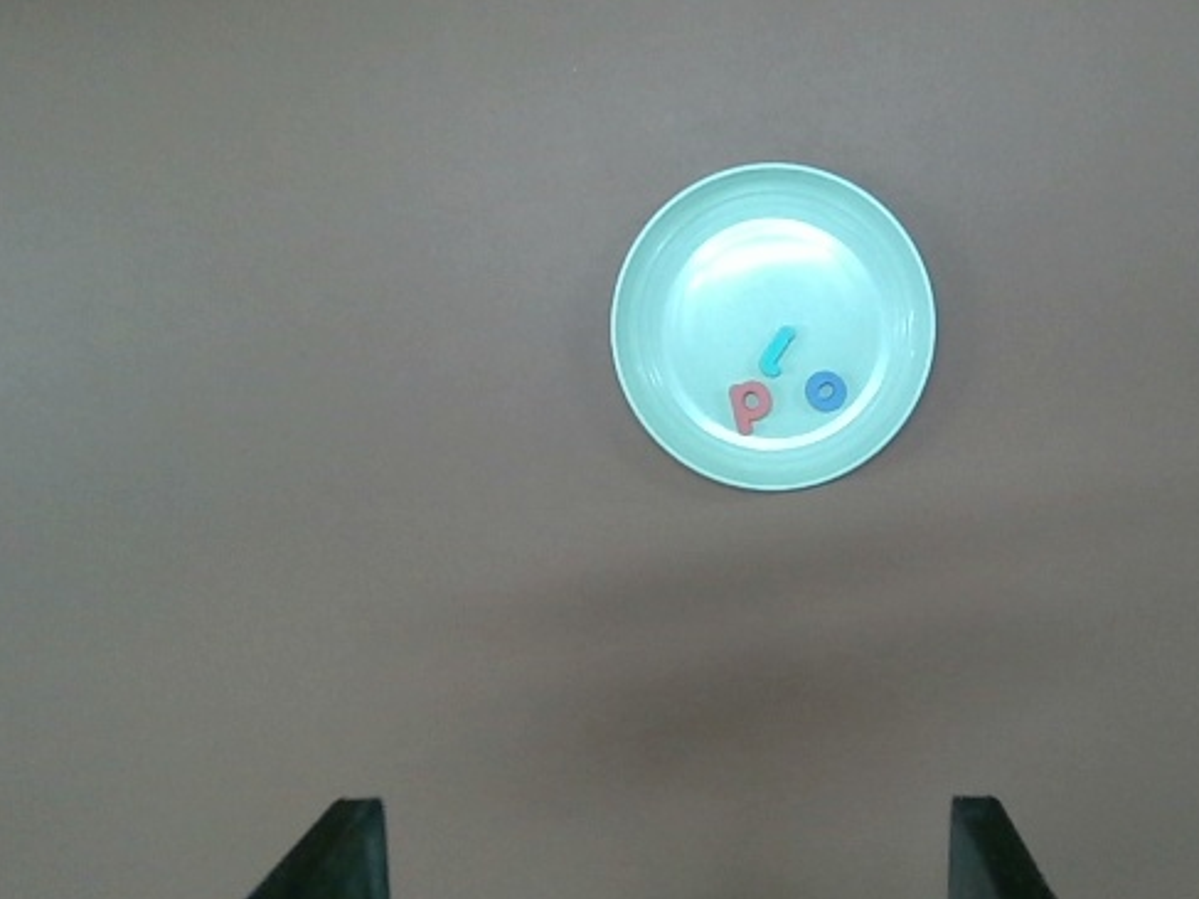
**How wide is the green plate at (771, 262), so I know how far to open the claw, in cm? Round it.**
20 centimeters wide.

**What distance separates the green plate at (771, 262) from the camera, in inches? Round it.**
Roughly 23 inches from the viewpoint.

